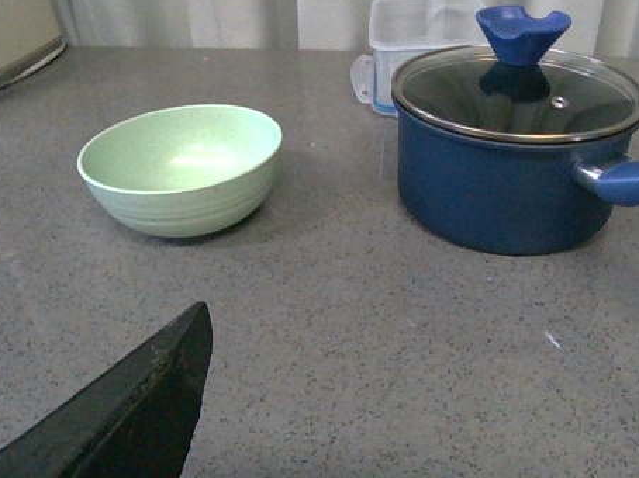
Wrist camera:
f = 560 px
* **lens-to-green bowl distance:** 44.1 centimeters
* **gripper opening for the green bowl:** 11.9 centimeters
